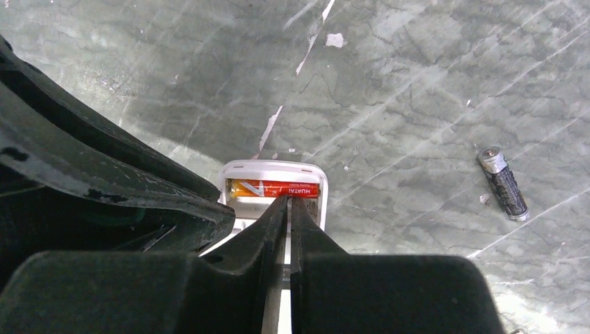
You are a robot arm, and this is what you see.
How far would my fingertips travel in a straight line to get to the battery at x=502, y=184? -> 10.3 centimetres
